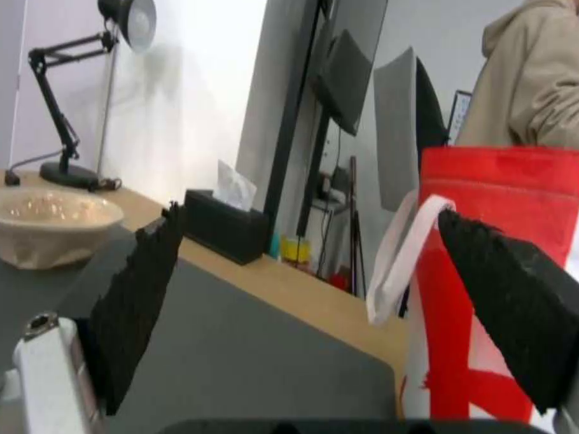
> What's the extra depth of pixel 383,98 beyond the beige translucent lidded bowl seen at 46,233? Tell me briefly.
Just about 140.0 centimeters.
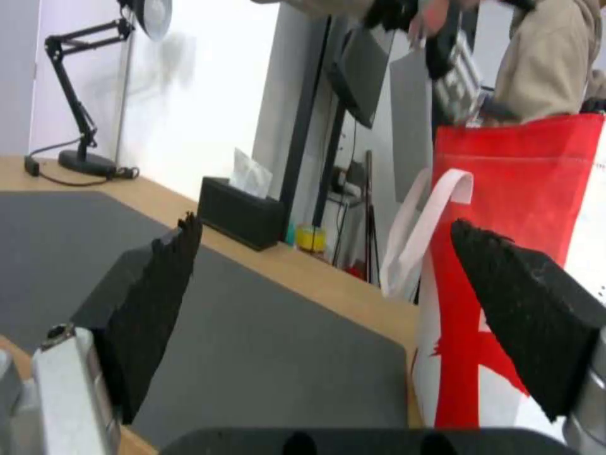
> What's the extra depth of pixel 140,84 beyond pixel 312,406? Tell me briefly.
Just about 69.0 centimeters.
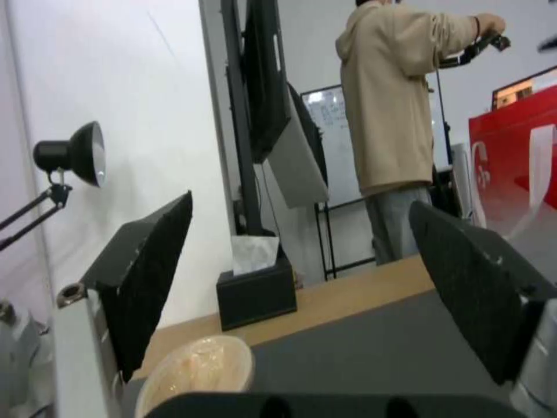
> What's the extra depth of pixel 410,245 beyond the bowl seen at 197,372? Tell me briefly.
Just about 85.6 centimeters.
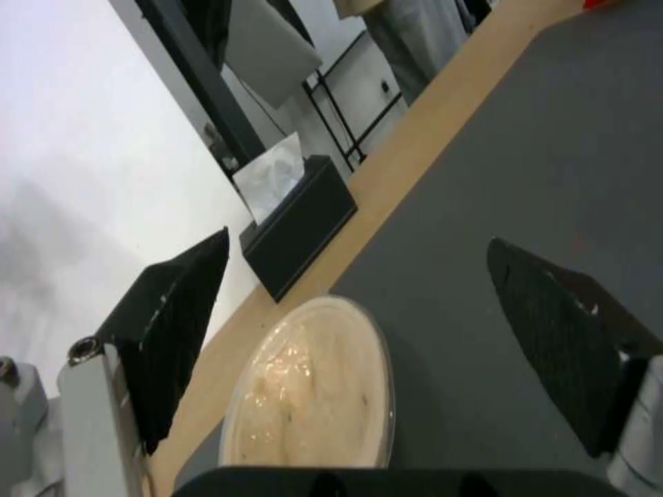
> What's the extra depth of pixel 510,36 beyond pixel 201,452? Tell me briefly.
Just about 19.6 centimeters.
